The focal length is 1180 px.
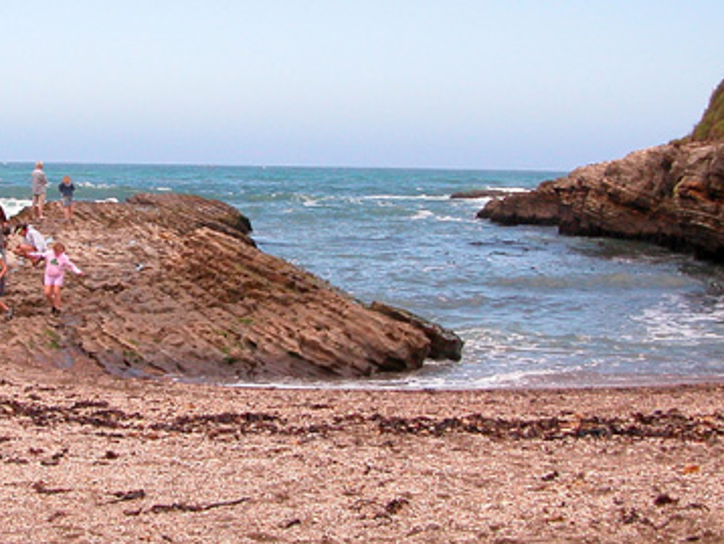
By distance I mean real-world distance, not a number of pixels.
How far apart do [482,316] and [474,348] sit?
13.2 feet

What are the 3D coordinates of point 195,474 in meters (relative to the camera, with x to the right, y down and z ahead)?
(-1.29, 1.56, 9.05)

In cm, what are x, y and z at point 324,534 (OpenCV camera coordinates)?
(-24, 162, 735)

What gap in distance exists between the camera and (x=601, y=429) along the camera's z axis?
39.0 ft

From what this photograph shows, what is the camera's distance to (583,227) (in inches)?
2127

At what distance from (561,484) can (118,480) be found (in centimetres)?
325

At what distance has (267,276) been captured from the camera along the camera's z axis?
19083 millimetres

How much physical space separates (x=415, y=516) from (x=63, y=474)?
9.25ft

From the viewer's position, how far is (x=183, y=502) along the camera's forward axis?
8090 millimetres

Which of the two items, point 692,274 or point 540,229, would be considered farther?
point 540,229

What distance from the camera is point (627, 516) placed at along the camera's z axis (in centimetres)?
788

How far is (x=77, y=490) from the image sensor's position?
328 inches

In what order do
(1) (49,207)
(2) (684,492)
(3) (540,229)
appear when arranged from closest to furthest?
(2) (684,492), (1) (49,207), (3) (540,229)

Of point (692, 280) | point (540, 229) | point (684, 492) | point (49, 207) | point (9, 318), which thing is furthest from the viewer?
point (540, 229)

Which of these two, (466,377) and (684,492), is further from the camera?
(466,377)

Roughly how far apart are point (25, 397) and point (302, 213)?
169ft

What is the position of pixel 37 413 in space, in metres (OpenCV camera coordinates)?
(-3.32, 1.46, 11.80)

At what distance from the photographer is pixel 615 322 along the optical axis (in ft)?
80.0

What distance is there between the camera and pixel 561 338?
21.9 m

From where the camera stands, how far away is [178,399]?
13.7 meters

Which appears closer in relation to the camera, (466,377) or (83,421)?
(83,421)

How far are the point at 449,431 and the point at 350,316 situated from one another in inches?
281

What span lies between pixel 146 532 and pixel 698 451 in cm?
530
